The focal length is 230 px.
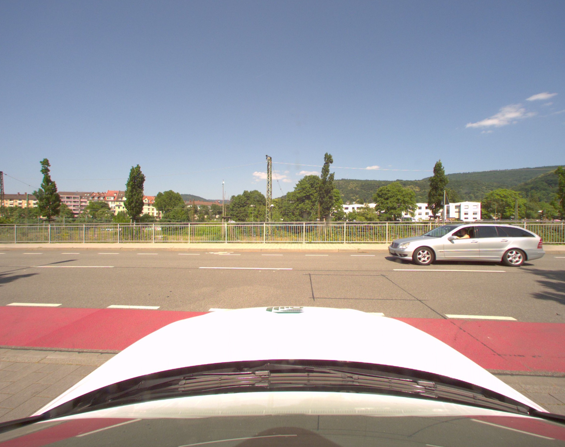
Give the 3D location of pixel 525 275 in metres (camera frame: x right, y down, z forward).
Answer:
(6.36, 1.34, 6.07)

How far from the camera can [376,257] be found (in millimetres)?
9472

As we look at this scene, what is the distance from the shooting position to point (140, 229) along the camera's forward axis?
17742 millimetres

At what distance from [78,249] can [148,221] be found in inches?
221

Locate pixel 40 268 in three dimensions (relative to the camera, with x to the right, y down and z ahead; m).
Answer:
(-8.00, 1.47, 7.59)

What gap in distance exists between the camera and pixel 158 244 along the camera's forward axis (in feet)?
47.4

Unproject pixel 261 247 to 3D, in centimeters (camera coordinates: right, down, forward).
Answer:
(-112, 129, 1232)

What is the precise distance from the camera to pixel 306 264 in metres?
7.92

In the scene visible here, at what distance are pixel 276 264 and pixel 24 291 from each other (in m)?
6.27

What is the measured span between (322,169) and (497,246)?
10.3 metres

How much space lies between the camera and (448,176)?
1439cm

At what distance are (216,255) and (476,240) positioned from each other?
980cm

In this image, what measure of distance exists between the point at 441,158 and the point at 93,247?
2189 centimetres

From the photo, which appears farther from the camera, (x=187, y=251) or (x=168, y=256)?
(x=187, y=251)

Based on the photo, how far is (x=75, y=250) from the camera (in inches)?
491

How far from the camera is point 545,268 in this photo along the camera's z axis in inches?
273

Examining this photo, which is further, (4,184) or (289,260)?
(4,184)

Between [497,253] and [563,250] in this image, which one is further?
[563,250]

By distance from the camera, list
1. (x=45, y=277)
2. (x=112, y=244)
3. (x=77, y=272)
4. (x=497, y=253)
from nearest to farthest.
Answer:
(x=45, y=277) < (x=77, y=272) < (x=497, y=253) < (x=112, y=244)

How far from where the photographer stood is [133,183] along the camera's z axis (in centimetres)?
1675

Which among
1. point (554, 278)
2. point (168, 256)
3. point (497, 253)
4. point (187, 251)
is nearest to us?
point (554, 278)

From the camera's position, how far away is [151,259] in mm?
9179

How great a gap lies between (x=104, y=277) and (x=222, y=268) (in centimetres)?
315
